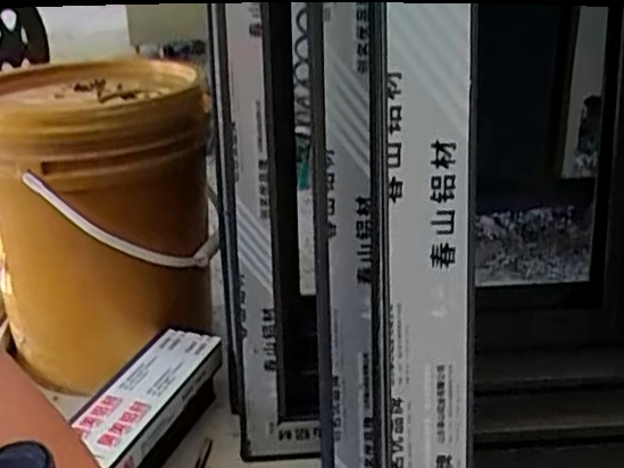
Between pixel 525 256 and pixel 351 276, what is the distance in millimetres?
633

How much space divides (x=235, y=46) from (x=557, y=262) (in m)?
0.668

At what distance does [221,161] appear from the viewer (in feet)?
2.526

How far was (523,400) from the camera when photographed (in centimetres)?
85.8

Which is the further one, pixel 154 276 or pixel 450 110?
pixel 154 276

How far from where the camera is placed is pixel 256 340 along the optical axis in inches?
30.81

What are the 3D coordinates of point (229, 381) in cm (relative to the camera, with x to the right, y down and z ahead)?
(-9.8, 17.4, 90.7)

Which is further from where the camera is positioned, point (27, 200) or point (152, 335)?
point (152, 335)

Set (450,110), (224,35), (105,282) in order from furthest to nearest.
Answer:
(105,282) > (224,35) > (450,110)

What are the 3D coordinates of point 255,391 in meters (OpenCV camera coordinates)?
(-0.059, 0.163, 0.800)

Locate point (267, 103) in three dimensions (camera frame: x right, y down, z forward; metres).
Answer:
(-0.041, -0.120, 0.713)

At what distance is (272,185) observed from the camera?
0.744 meters

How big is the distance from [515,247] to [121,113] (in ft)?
2.132

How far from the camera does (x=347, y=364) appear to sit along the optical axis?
61.7cm

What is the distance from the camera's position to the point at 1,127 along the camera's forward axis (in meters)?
0.819

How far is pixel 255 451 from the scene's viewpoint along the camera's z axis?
810 millimetres

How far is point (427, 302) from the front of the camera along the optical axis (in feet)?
1.434

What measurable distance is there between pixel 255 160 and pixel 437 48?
356 mm

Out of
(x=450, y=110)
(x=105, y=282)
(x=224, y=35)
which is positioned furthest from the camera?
(x=105, y=282)

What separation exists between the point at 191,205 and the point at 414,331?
0.500m

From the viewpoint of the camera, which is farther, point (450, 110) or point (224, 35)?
point (224, 35)

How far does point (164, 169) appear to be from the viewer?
823mm

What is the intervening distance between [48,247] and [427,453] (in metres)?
0.518
